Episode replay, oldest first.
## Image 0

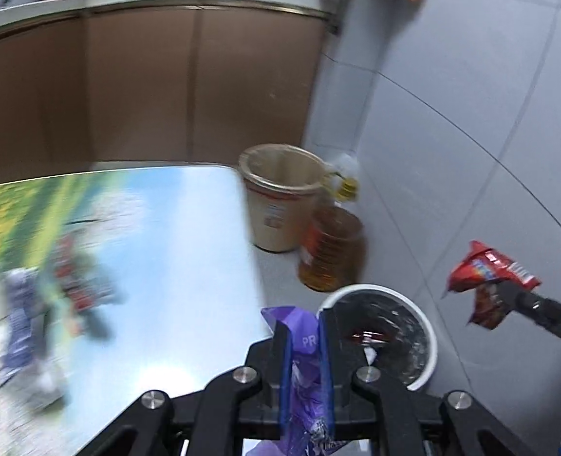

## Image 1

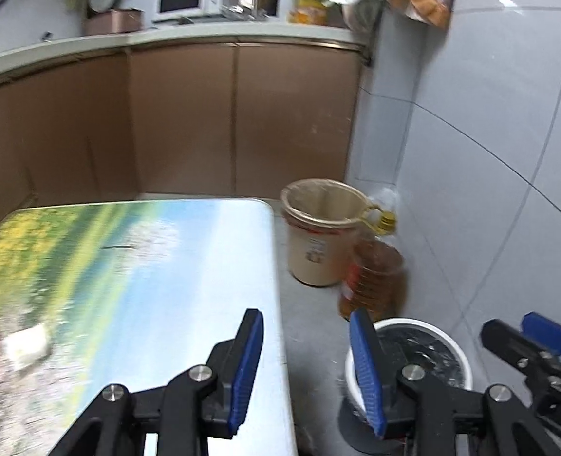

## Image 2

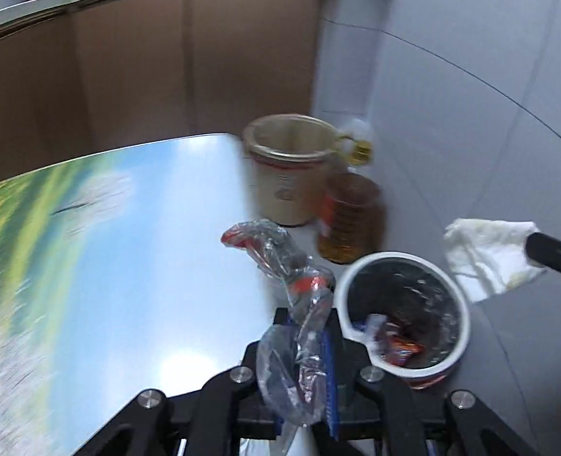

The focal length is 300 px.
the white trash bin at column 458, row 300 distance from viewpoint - 458 mm
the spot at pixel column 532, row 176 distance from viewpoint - 296 mm
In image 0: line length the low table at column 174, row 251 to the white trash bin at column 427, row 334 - 484 mm
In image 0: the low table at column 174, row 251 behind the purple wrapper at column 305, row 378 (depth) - 206 mm
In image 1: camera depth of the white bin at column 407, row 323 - 532 mm
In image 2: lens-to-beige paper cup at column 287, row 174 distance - 778 mm
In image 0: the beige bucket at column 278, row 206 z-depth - 845 mm
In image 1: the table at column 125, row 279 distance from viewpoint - 338 mm
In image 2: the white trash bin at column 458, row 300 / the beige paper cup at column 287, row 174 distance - 516 mm
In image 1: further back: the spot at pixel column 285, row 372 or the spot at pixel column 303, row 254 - The spot at pixel column 303, row 254
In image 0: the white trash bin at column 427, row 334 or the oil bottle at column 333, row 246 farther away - The oil bottle
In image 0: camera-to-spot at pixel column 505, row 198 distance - 362 mm
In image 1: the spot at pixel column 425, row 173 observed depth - 730 mm
